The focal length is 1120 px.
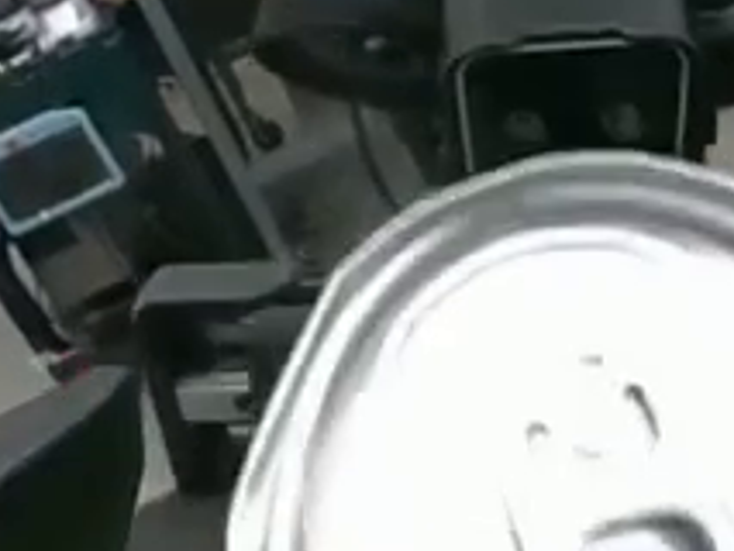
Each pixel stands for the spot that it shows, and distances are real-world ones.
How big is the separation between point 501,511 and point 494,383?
0.41 inches

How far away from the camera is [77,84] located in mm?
2574

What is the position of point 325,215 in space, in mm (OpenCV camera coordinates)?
(-116, -179, 3262)

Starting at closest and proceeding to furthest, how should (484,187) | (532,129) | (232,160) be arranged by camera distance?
1. (484,187)
2. (532,129)
3. (232,160)

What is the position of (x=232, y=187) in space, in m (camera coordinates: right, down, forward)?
(-0.346, -0.232, 2.909)

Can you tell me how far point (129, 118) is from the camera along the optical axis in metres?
2.688

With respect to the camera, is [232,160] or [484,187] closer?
[484,187]

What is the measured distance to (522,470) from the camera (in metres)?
0.087

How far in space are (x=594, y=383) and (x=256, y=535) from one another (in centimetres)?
3.0

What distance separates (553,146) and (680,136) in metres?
0.026

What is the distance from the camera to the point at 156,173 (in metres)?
2.876

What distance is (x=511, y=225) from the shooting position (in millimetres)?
97

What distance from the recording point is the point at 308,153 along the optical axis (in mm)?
3130

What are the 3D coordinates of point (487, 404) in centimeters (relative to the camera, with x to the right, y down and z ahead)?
(1.0, 1.0, 9.1)

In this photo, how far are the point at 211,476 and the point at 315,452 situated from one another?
0.171 meters

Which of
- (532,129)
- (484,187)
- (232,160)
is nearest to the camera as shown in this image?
(484,187)

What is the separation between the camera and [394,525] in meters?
0.088

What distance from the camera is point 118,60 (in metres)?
2.588

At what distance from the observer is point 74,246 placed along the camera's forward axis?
2875 millimetres

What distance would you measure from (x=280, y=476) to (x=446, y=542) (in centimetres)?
1.5

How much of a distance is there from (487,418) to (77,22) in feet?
8.633
